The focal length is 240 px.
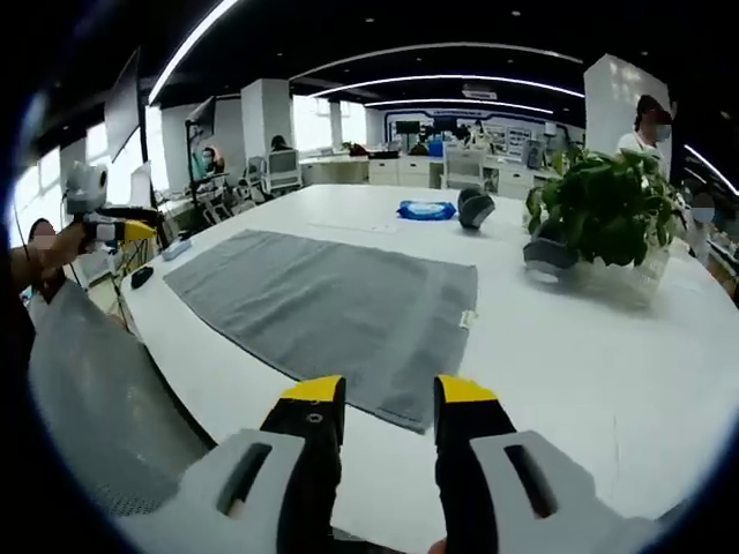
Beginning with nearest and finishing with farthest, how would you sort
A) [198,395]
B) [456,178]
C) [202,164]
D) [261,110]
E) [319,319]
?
[198,395], [319,319], [202,164], [456,178], [261,110]

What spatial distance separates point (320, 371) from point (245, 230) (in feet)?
2.142

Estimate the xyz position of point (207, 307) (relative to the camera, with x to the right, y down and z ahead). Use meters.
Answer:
(-0.324, 0.070, 0.363)

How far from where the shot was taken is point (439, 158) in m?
2.933

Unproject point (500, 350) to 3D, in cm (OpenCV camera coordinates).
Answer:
(15.1, 10.3, 27.5)

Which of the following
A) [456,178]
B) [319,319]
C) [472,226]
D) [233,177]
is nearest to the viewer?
[319,319]

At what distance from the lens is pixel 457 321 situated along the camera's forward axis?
0.329 metres

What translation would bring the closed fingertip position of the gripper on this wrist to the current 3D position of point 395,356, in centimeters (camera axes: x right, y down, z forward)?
(0.4, 4.9, 15.5)

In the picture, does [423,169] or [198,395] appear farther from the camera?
[423,169]

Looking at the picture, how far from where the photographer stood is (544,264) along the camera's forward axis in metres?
0.392

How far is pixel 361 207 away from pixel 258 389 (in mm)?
724

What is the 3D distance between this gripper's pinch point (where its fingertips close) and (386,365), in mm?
153

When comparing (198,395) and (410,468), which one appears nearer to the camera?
(410,468)

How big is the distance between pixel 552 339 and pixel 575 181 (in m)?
0.318

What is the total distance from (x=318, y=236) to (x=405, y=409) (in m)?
0.510

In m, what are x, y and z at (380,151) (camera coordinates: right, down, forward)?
(-0.026, -1.547, 2.935)

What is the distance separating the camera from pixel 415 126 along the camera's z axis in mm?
5267

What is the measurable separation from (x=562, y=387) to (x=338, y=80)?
6.446 m

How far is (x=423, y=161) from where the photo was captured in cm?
263.2

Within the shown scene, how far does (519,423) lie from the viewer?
18.4 cm

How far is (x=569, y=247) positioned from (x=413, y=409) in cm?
39.2

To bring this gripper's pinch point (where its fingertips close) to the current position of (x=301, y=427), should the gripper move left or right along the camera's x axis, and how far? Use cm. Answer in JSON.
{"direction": "left", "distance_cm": 3.8}

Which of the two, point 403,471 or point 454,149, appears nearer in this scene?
point 403,471

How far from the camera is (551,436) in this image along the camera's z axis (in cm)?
15.9

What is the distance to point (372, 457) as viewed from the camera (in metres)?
0.172

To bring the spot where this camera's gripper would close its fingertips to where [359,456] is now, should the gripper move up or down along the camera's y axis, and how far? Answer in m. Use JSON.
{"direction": "down", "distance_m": 0.114}

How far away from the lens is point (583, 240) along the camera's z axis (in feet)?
1.103
